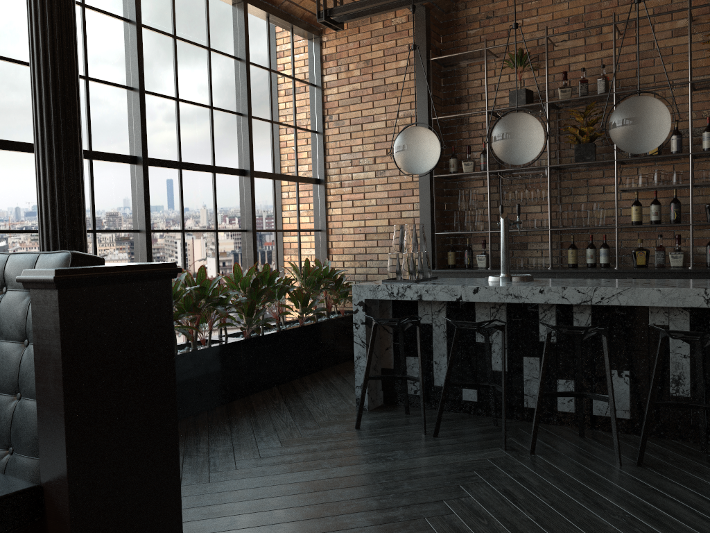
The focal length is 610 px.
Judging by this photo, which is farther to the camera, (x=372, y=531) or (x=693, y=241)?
(x=693, y=241)

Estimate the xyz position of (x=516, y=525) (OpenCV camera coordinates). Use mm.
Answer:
(675, 1081, 2575)

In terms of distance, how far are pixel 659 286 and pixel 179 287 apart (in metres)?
3.16

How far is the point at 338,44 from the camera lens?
658 centimetres

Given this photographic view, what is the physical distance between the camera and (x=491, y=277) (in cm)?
422

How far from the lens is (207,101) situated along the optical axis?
5.33 m

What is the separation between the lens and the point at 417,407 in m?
4.40

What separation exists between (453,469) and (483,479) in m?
0.19

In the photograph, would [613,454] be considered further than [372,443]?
No

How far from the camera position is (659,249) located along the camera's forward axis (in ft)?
17.2

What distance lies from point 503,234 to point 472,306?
0.52 metres

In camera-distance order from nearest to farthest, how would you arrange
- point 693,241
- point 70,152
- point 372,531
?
point 372,531, point 70,152, point 693,241

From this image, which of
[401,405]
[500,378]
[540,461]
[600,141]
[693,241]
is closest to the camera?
[540,461]

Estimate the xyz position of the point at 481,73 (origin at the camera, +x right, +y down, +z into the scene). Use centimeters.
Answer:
(128, -194, 620)

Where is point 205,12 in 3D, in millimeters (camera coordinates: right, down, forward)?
(-1292, -2198, 5318)

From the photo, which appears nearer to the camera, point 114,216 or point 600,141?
point 114,216

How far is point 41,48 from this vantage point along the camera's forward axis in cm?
270

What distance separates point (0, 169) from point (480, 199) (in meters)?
4.19

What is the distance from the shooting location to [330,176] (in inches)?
265

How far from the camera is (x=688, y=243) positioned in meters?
5.32

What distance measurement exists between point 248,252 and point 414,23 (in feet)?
9.20

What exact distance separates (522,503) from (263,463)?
141cm

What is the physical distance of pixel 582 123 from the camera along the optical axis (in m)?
5.45
